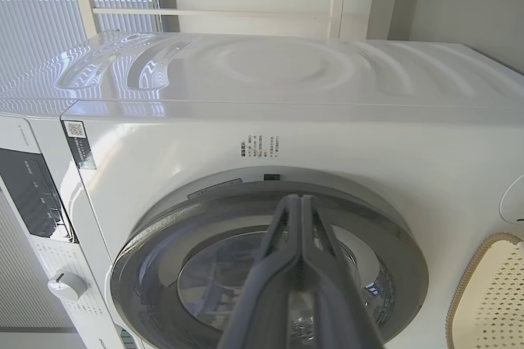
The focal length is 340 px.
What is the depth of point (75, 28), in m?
1.100
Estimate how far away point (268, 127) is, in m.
0.378
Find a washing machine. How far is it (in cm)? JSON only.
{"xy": [152, 139], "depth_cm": 37.8}
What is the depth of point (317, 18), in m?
1.038
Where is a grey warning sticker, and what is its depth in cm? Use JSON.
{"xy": [73, 126], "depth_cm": 36.9}
